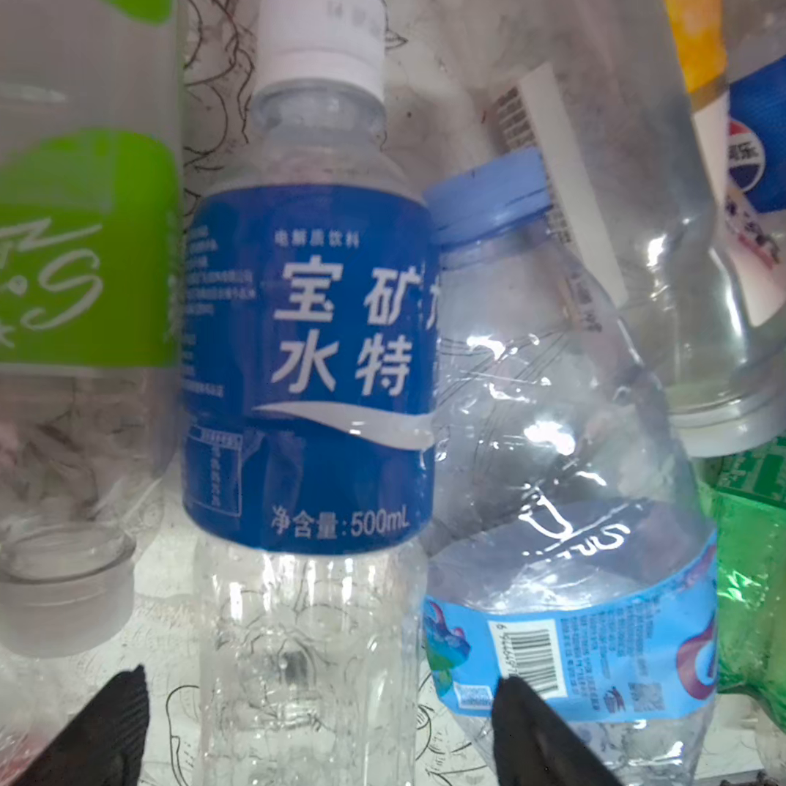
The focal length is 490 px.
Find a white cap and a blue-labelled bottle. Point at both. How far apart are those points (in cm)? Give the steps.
White cap: pixel (318, 30), depth ≈ 10.9 cm
Blue-labelled bottle: pixel (313, 256), depth ≈ 9.8 cm
Offset in the image plane ≈ 5.0 cm
Depth offset = 10.9 - 9.8 = 1.1 cm
Distance = sqrt(offset in the image plane^2 + depth offset^2) = sqrt(5.0^2 + 1.1^2) = 5.1 cm
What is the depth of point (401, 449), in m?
0.109
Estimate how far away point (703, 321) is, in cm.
13.5
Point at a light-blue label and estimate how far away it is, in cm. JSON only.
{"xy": [620, 661], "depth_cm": 15.1}
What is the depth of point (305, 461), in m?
0.103
